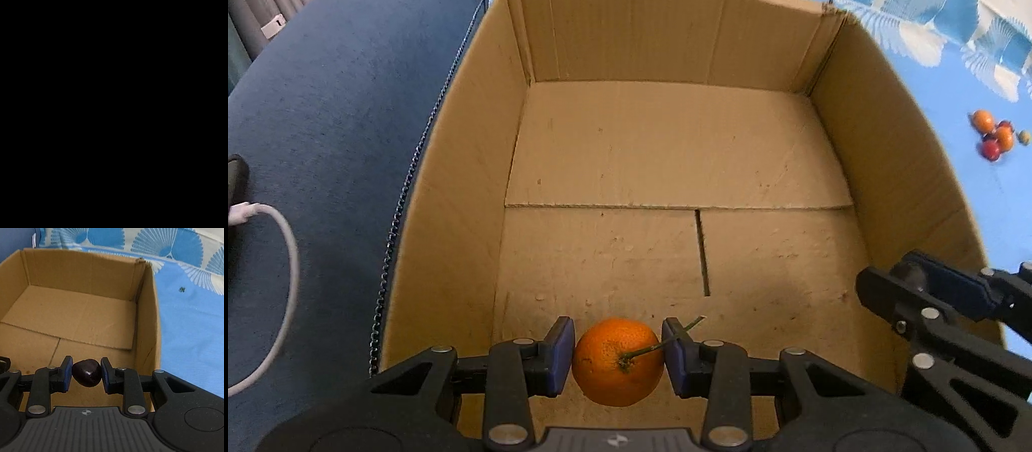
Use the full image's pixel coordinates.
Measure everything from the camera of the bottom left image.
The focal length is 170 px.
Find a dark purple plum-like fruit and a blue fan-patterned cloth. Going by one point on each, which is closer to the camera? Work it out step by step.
Dark purple plum-like fruit: at (87, 373), depth ≈ 12.2 cm
Blue fan-patterned cloth: at (202, 339), depth ≈ 31.5 cm
Comparison: 12.2 < 31.5
Closer to the camera: dark purple plum-like fruit
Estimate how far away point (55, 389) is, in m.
0.09
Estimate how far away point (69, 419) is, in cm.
5.2
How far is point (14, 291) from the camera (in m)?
0.35
